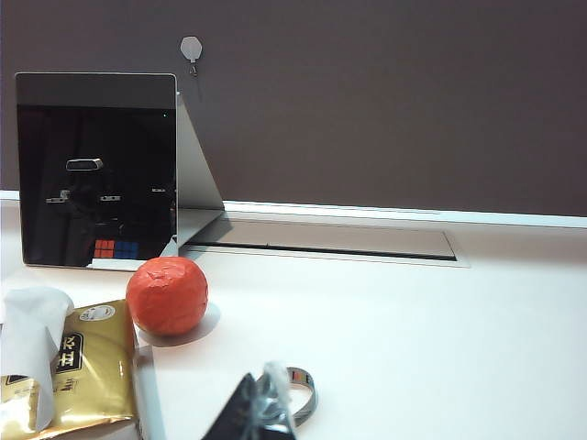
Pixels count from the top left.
What's the depth of the surface at (x=369, y=338) in this frame? (Unit: meters)

~0.393 metres

I'm trying to figure out if the surface at (x=224, y=222) or the surface at (x=74, y=416) is closer to the camera. Which?

the surface at (x=74, y=416)

Can you tell me which is farther away, the surface at (x=574, y=290) or the surface at (x=49, y=332)?

the surface at (x=574, y=290)

